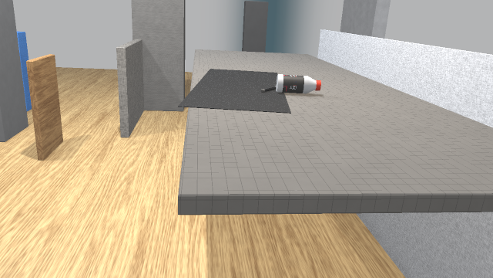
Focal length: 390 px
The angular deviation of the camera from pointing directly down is 72°.
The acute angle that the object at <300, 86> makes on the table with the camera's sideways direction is 0°.
